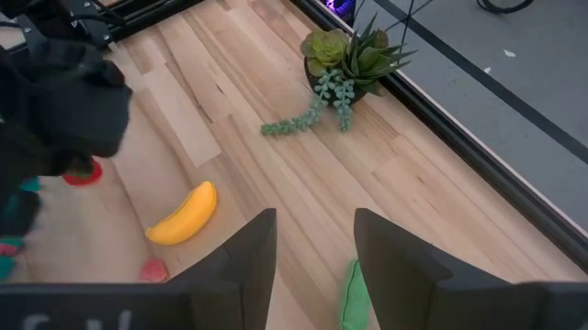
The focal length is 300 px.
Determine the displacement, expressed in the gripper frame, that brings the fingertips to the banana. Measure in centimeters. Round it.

Left by 14 cm, down by 13 cm, forward by 19 cm.

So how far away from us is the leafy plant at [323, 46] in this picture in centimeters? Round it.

About 38 cm.

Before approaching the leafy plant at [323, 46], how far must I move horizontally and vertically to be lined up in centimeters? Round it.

Right by 3 cm, up by 7 cm.

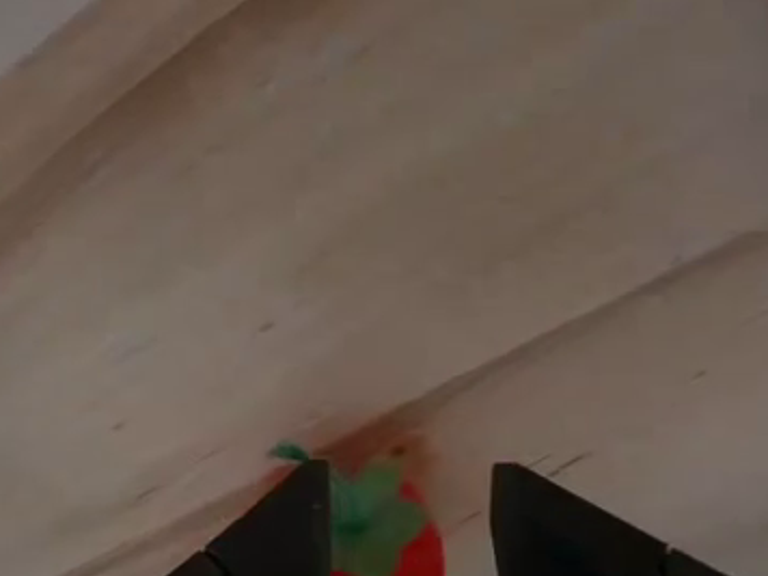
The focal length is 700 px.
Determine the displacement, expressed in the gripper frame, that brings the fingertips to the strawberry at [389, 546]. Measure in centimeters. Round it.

Left by 0 cm, down by 2 cm, forward by 2 cm.

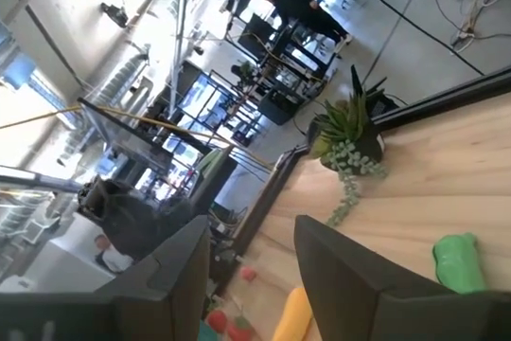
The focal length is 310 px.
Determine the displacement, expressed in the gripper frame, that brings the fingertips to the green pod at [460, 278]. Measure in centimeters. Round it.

Right by 16 cm, down by 10 cm, forward by 9 cm.

